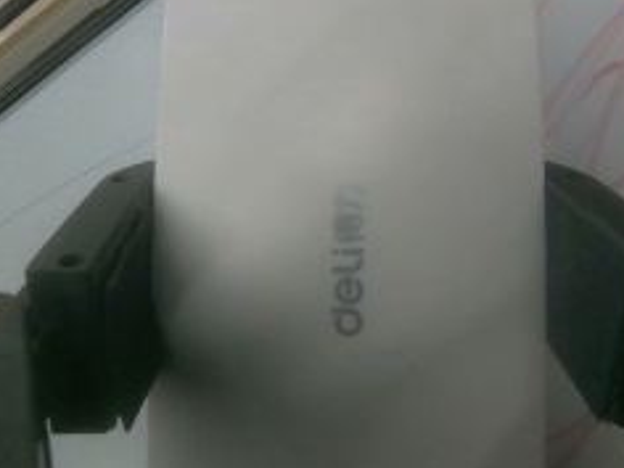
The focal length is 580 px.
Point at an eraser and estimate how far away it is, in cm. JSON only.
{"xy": [347, 175], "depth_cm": 8.8}
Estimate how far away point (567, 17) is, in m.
0.12
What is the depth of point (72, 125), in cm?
12.6
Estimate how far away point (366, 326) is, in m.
0.09
